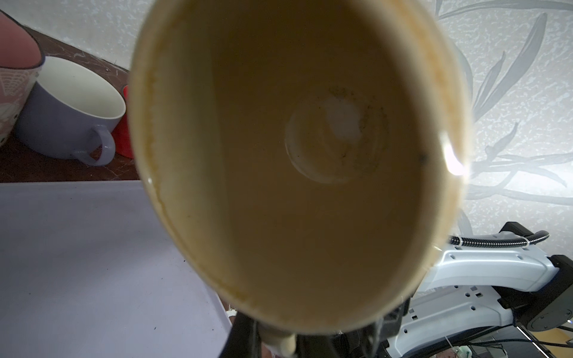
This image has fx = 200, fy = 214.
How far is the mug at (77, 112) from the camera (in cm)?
24.7
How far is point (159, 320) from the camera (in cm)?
24.5
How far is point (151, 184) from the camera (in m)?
0.06
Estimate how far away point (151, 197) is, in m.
0.06
